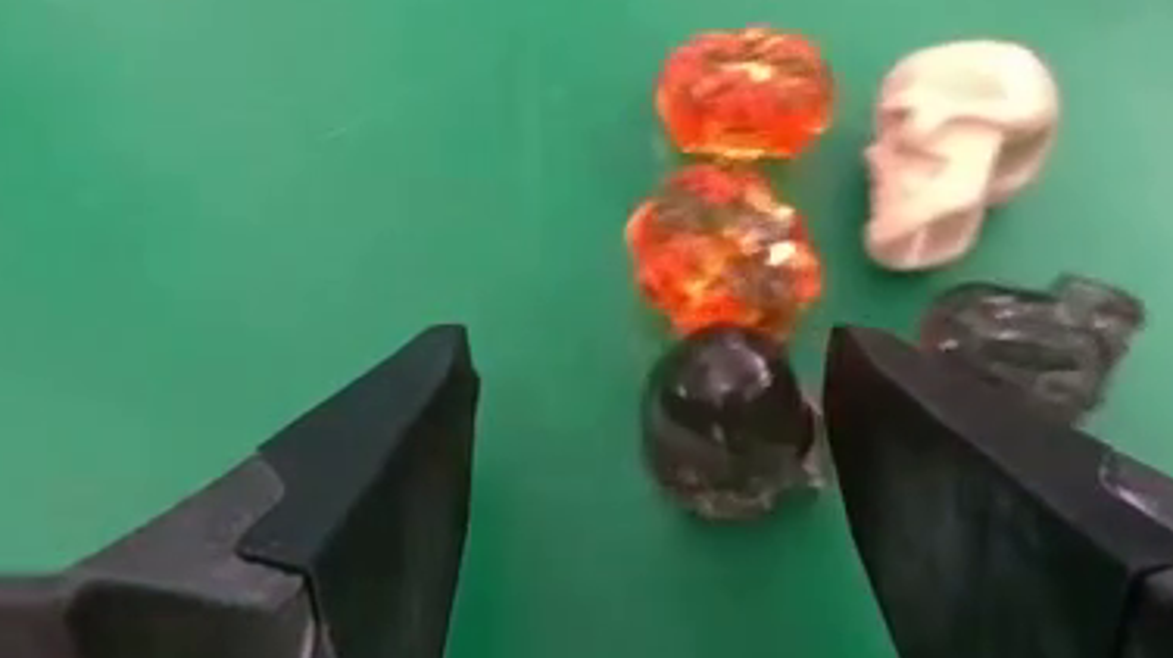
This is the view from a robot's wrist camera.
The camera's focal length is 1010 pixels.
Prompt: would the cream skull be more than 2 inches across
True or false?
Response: False

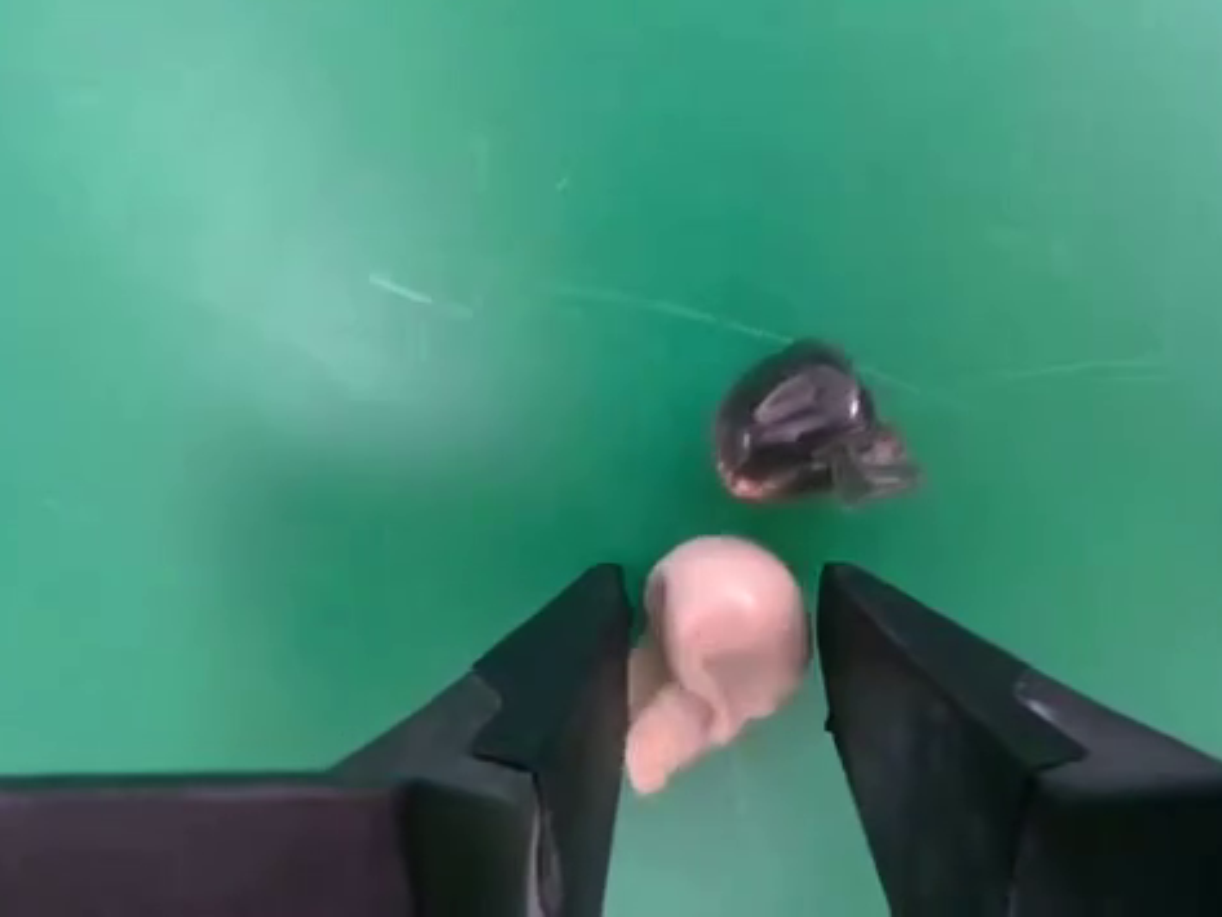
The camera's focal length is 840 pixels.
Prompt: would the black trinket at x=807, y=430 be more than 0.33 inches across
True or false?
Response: True

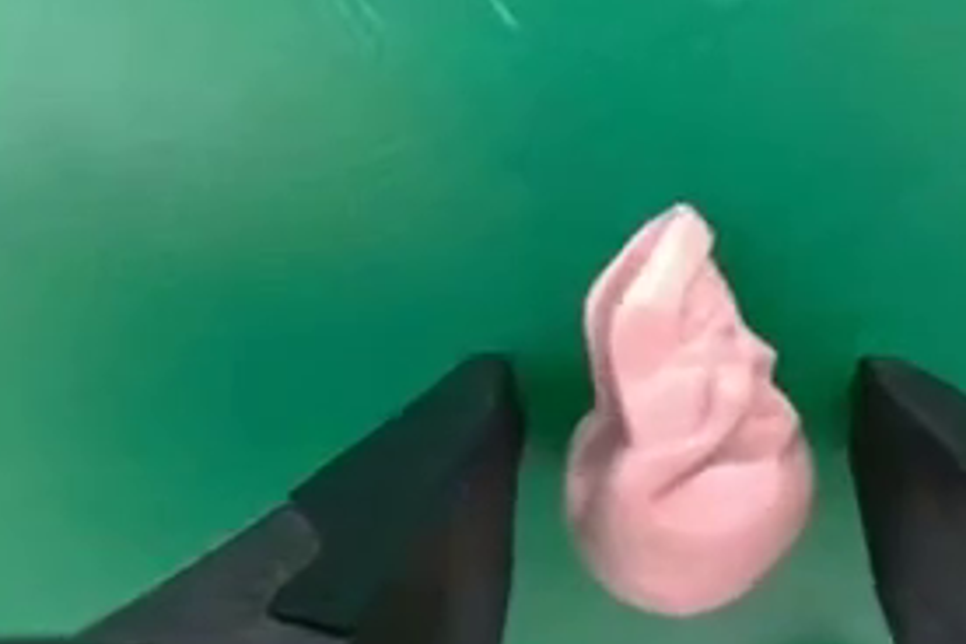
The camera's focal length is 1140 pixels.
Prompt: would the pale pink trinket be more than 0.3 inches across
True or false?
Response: True

